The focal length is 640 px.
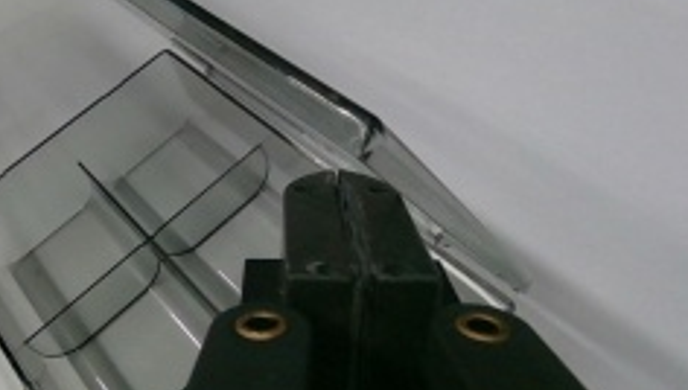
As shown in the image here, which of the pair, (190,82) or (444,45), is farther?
(444,45)

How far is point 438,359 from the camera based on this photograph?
71mm

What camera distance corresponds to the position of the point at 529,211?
0.255 metres

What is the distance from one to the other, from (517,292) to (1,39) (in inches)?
13.29

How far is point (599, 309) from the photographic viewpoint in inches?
9.04

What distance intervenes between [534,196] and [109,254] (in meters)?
0.178

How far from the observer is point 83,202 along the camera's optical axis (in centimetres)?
28.2

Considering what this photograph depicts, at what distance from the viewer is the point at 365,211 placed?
9.5cm

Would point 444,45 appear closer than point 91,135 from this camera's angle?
No

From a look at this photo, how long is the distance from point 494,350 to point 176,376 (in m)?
0.188

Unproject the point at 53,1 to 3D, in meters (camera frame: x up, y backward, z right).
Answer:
(0.126, -0.387, -0.188)

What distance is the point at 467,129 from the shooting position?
0.281 meters

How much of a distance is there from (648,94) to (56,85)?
0.970 ft

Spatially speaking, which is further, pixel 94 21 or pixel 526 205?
pixel 94 21

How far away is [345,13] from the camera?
335 millimetres

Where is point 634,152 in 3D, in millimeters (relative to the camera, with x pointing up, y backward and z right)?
(17, -263, 113)

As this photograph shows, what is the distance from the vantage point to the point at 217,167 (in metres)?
0.287
